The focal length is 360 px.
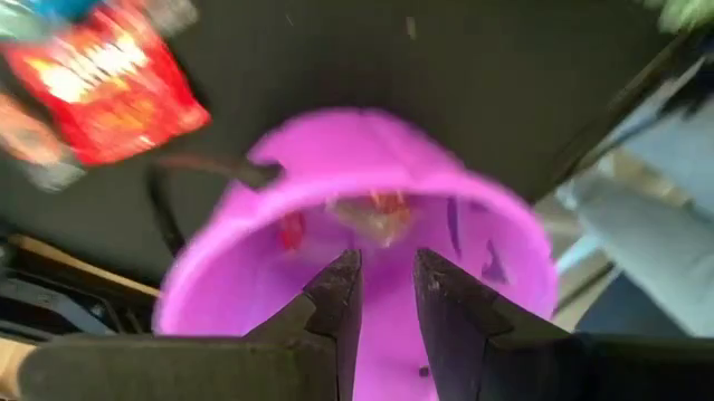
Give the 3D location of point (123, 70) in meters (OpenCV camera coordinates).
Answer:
(-0.134, -0.074, 0.207)

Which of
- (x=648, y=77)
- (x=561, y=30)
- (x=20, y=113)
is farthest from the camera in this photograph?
(x=648, y=77)

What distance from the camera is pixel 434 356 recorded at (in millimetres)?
84

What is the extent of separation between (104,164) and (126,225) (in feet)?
0.159

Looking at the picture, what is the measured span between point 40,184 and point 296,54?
0.616 feet

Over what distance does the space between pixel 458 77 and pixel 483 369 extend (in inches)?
8.78

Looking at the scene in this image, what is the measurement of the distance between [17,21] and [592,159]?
38.9 centimetres

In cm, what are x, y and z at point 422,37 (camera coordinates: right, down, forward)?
(4.2, -10.4, 22.9)

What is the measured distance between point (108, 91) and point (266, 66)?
0.302 ft

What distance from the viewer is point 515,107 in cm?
26.5

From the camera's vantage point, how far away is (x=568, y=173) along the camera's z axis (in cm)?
30.3

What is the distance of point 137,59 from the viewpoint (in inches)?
8.07

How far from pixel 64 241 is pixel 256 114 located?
17.1 cm

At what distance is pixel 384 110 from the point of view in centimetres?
25.0

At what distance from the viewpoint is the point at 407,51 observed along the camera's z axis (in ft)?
0.764

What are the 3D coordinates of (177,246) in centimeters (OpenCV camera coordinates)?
(-13.8, 3.5, 27.7)

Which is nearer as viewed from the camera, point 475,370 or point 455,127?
point 475,370

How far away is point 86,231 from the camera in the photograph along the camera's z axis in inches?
10.21

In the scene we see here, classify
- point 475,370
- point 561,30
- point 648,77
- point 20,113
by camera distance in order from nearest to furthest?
point 475,370
point 20,113
point 561,30
point 648,77

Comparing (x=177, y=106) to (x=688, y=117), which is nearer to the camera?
(x=177, y=106)

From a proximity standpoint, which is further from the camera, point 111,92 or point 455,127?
point 455,127

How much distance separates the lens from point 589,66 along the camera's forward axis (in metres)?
0.257

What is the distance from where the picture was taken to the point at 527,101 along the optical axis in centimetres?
26.3
